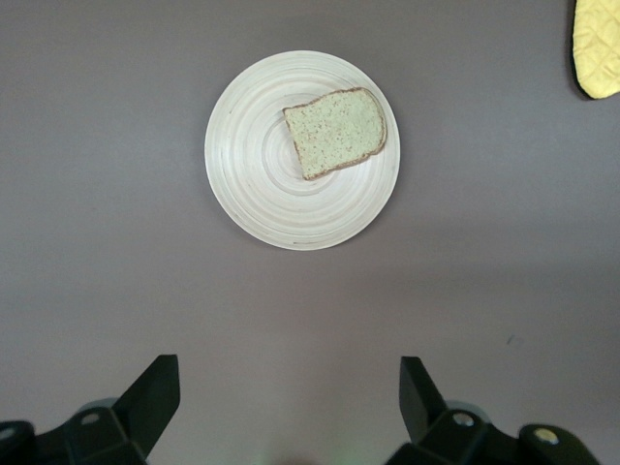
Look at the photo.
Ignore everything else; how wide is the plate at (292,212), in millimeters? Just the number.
303
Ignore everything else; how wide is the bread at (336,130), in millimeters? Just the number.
143
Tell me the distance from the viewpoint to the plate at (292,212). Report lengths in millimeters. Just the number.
615
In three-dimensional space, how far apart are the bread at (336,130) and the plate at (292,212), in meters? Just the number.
0.15
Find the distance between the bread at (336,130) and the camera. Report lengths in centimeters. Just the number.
58
